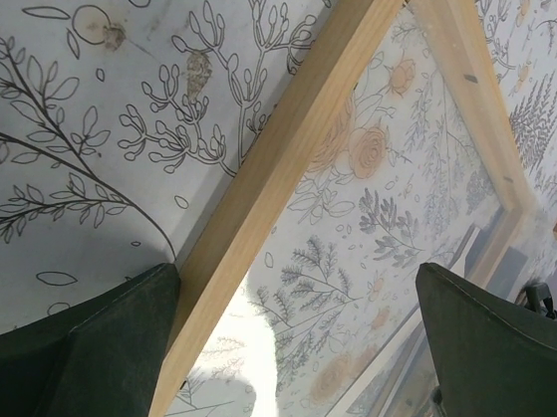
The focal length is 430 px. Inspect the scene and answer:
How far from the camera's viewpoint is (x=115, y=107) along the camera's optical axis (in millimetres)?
119

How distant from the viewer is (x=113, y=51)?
112 millimetres

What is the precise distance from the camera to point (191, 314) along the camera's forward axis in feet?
0.517

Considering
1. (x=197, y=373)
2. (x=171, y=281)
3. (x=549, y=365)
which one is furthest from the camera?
(x=197, y=373)

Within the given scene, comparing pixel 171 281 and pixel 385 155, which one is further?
pixel 385 155

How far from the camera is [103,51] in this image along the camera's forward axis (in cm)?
11.1

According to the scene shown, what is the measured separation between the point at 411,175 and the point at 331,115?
10.2 cm

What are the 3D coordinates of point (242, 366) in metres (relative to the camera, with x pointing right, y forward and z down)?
(-0.017, 0.208, 0.077)

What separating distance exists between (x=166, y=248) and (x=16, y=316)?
0.153 ft

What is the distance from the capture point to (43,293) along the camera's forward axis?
125 millimetres

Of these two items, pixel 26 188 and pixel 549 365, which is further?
pixel 26 188

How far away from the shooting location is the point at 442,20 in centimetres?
20.2

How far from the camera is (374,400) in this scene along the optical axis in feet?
1.192

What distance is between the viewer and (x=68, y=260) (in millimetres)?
127

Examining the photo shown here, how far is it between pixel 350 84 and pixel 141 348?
118 millimetres

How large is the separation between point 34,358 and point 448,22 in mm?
214

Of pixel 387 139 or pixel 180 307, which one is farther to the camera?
pixel 387 139

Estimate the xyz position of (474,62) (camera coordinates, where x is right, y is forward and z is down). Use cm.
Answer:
(10.8, 23.0, -8.1)

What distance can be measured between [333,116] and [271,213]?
0.146 feet

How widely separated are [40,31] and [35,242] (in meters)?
0.054

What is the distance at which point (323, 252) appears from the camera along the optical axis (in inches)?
8.49

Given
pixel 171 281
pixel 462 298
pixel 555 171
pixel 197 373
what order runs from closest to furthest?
1. pixel 462 298
2. pixel 171 281
3. pixel 197 373
4. pixel 555 171

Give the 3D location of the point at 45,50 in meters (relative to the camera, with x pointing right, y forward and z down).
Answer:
(-0.054, 0.103, -0.037)
